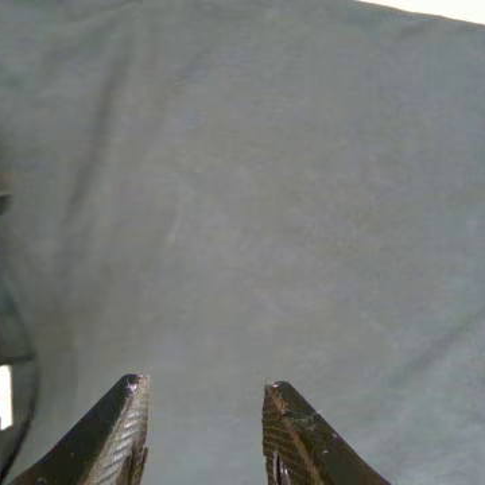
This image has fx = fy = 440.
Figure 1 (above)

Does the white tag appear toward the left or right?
left
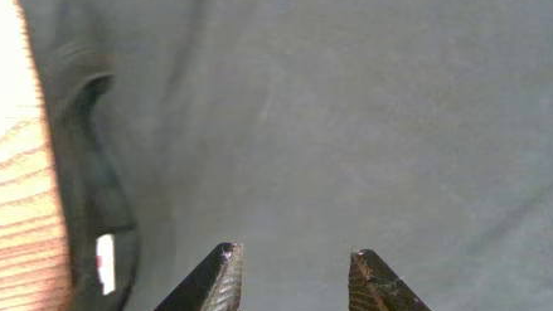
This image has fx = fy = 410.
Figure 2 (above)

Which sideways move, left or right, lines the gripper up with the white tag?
left
